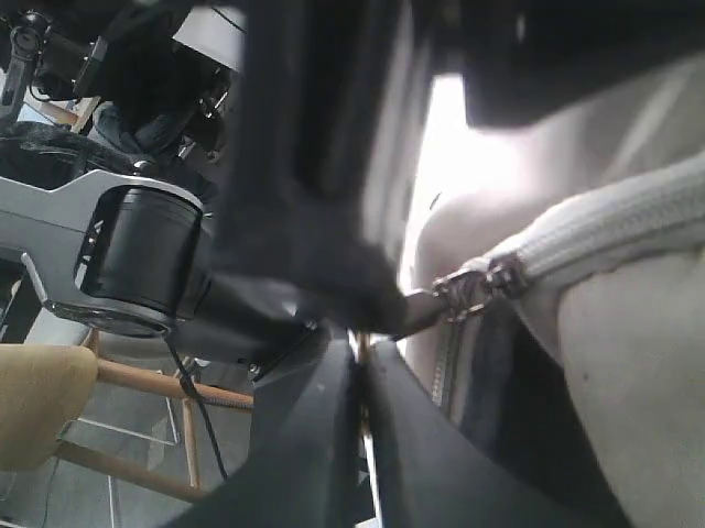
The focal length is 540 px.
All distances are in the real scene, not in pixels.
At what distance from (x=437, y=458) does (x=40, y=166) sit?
2103 millimetres

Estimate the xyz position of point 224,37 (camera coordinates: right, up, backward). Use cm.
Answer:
(-31.0, 49.8, -133.5)

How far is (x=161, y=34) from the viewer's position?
4.484ft

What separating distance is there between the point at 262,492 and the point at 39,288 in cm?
31.4

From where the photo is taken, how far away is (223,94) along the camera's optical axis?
2693mm

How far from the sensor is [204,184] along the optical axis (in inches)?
107.52

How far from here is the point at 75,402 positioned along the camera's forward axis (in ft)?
3.421

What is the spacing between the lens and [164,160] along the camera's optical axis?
254.2 centimetres

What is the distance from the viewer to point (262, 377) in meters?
0.424

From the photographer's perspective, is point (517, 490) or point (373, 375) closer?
point (517, 490)

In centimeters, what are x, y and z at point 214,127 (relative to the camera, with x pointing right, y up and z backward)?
(-70.9, 59.3, -282.2)

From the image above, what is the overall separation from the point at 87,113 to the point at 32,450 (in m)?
1.944

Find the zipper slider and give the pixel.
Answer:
[474, 288]

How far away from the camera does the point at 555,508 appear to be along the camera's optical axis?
6.0 centimetres

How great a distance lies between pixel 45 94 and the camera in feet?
4.409

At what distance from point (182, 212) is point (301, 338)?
12.3 centimetres

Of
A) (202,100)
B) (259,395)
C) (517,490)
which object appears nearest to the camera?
(517,490)

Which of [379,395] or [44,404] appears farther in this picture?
[44,404]
